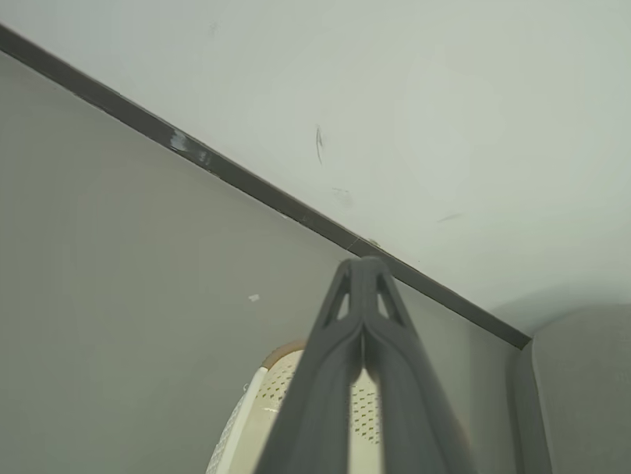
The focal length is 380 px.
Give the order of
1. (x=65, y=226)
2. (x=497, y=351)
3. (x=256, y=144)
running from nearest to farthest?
1. (x=65, y=226)
2. (x=256, y=144)
3. (x=497, y=351)

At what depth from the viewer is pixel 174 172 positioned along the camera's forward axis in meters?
0.642

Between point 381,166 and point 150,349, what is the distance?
399mm

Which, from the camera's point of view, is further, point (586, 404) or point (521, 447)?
point (521, 447)

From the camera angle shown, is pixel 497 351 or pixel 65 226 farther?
pixel 497 351

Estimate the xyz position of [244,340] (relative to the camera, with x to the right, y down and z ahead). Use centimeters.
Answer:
(-9.4, 14.0, 54.0)

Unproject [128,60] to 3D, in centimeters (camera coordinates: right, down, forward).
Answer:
(-27.7, -26.2, 58.5)

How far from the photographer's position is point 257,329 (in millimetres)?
557

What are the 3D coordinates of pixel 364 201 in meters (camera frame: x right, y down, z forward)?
(0.085, -0.060, 0.651)

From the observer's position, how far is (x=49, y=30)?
22.96 inches

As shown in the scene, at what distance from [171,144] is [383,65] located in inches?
15.00

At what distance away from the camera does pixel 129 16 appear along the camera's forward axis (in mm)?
535

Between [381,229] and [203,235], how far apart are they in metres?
0.299

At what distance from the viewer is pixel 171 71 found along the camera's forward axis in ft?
1.891

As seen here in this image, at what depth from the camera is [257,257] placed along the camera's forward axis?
625 millimetres

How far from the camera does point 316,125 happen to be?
573mm

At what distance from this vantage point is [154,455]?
16.81 inches

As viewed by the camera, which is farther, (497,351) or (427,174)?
(497,351)

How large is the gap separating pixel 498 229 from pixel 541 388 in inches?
11.50

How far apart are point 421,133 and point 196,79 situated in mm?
342

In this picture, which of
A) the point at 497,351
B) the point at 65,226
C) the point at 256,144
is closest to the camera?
the point at 65,226

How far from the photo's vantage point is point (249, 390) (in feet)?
1.212

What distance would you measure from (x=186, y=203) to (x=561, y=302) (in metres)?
0.703
